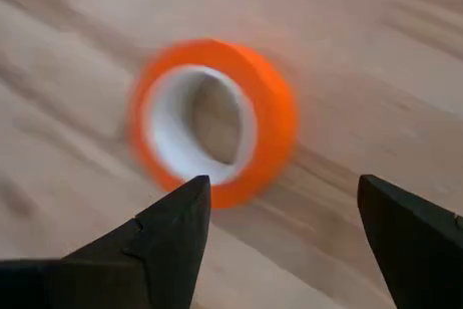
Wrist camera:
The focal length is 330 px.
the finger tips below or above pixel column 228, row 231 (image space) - Above
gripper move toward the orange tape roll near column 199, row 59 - Left: 32 millimetres, then up: 39 millimetres, then forward: 24 millimetres
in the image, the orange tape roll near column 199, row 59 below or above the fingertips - Above
